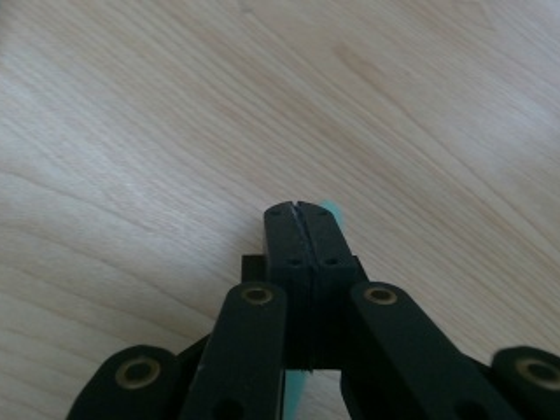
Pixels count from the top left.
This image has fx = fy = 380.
point (x=198, y=193) range from camera	11.6 cm
more distant of point (x=546, y=298) / point (x=95, y=398)	Point (x=546, y=298)
point (x=65, y=149) distance to camera	10.8 cm
